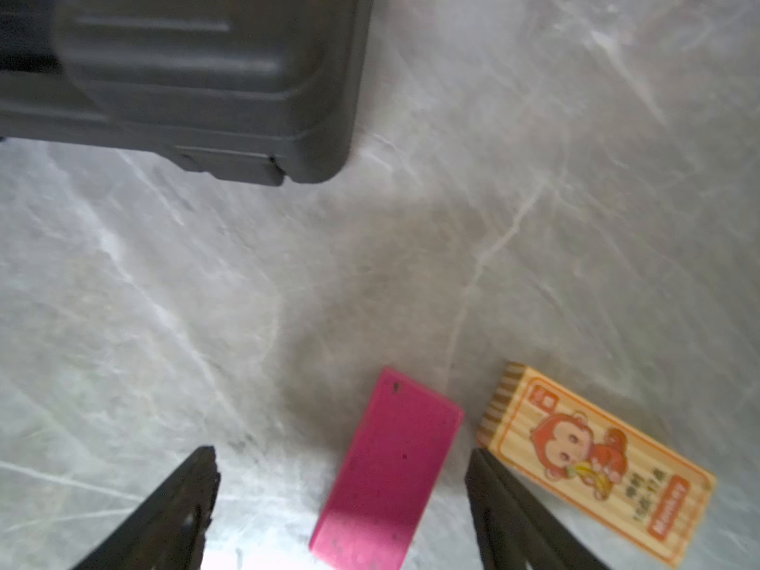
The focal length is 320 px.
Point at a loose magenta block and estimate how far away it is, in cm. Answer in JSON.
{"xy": [386, 472], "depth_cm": 10.4}
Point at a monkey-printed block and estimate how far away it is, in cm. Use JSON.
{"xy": [594, 469], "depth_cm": 9.8}
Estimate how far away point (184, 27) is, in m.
0.072
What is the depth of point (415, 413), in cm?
10.4
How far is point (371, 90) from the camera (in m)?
0.135
